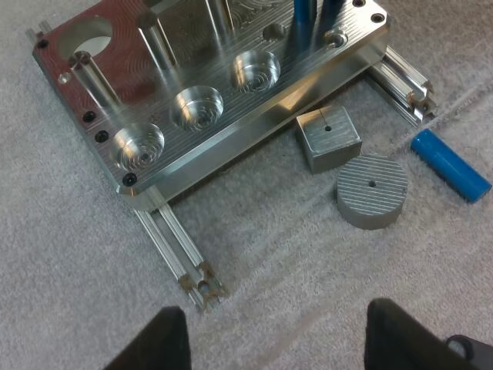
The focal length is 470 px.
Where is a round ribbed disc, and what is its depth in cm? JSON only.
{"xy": [372, 181], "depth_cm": 33.6}
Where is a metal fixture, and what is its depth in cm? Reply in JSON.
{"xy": [403, 86], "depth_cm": 37.3}
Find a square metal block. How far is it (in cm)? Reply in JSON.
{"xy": [329, 138], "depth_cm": 35.5}
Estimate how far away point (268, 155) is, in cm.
39.0
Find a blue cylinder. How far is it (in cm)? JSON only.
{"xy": [461, 176], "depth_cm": 34.3}
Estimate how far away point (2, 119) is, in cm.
44.5
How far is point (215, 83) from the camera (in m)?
0.357
